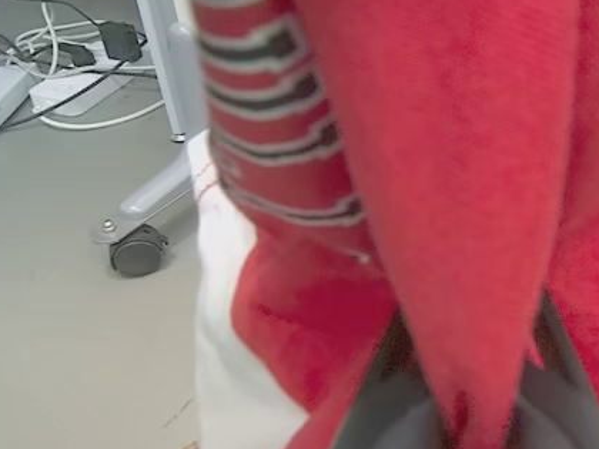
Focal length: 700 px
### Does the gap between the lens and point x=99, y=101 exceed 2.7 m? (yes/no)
No.

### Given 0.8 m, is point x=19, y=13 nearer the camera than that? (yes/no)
No.

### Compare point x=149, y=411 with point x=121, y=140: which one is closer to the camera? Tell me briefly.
From the camera's viewpoint, the closer of point x=149, y=411 and point x=121, y=140 is point x=149, y=411.

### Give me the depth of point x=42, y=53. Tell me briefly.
From where the picture was taken, point x=42, y=53 is about 1.39 m away.

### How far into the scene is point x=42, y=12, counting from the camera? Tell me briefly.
Point x=42, y=12 is at a depth of 1.60 m.

